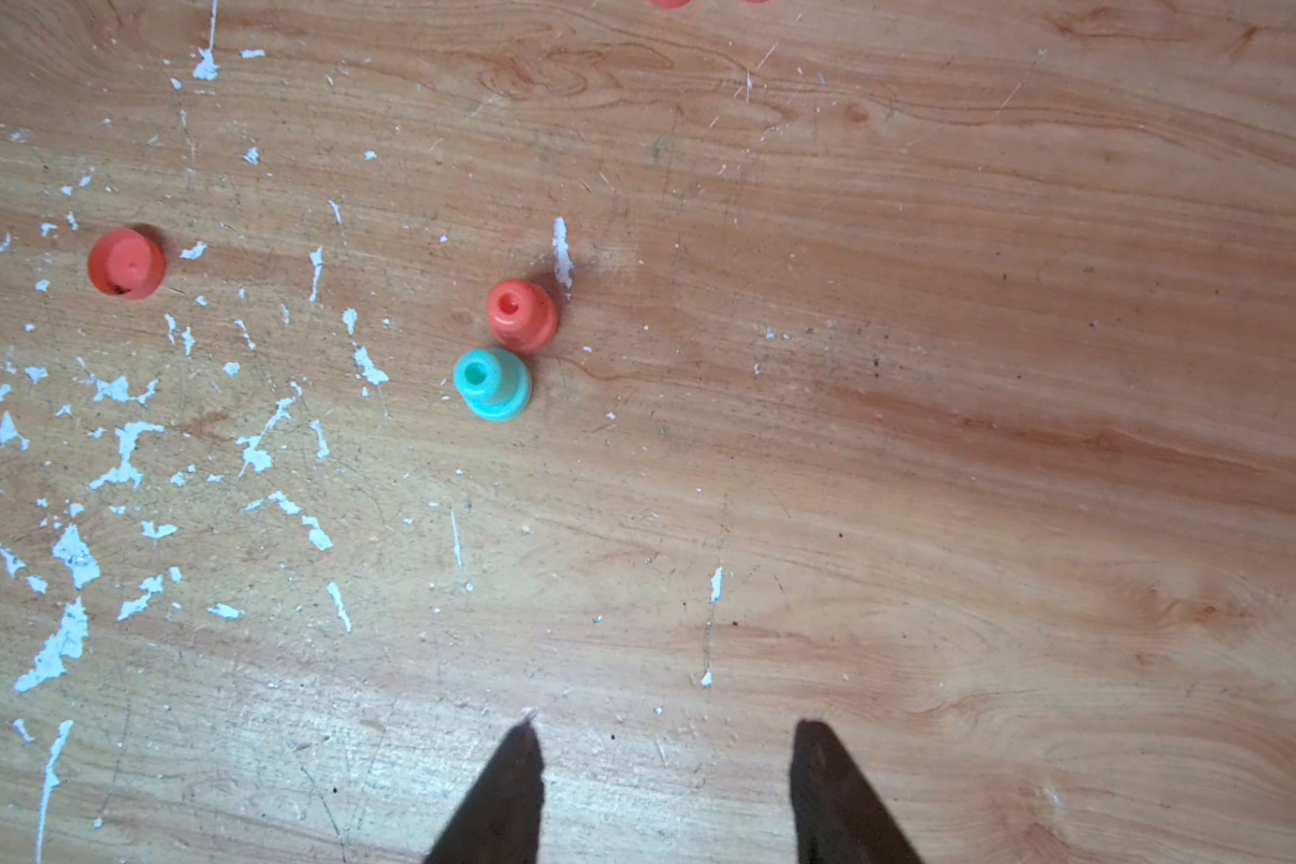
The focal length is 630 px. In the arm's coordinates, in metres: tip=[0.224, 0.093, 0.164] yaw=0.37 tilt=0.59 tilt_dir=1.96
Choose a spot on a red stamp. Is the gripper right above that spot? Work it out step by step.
Red stamp: pixel (521, 317)
Where the gripper would land: (678, 595)
Error right in the picture ≈ -0.057 m
Error up in the picture ≈ 0.095 m
Picture right, in the arm's axes = (cos(yaw), sin(yaw)) = (cos(0.37), sin(0.37)) = (0.932, 0.362)
Picture up, in the arm's axes = (-sin(yaw), cos(yaw)) = (-0.362, 0.932)
Move = error right × picture right + error up × picture up = -0.057 × (0.932, 0.362) + 0.095 × (-0.362, 0.932) = (-0.088, 0.068) m
Target = tip + move = (0.224, 0.093) + (-0.088, 0.068) = (0.136, 0.161) m
Length of the move = √((-0.088)² + 0.068²) = 0.111 m
Lined up (within 0.02 m)? 0.111 ≥ 0.02, so no
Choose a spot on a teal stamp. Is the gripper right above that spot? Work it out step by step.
Teal stamp: pixel (490, 384)
Where the gripper would land: (678, 595)
Error right in the picture ≈ -0.066 m
Error up in the picture ≈ 0.072 m
Picture right, in the arm's axes = (cos(yaw), sin(yaw)) = (cos(0.37), sin(0.37)) = (0.932, 0.362)
Picture up, in the arm's axes = (-sin(yaw), cos(yaw)) = (-0.362, 0.932)
Move = error right × picture right + error up × picture up = -0.066 × (0.932, 0.362) + 0.072 × (-0.362, 0.932) = (-0.088, 0.043) m
Target = tip + move = (0.224, 0.093) + (-0.088, 0.043) = (0.136, 0.136) m
Length of the move = √((-0.088)² + 0.043²) = 0.098 m
Lined up (within 0.02 m)? 0.098 ≥ 0.02, so no
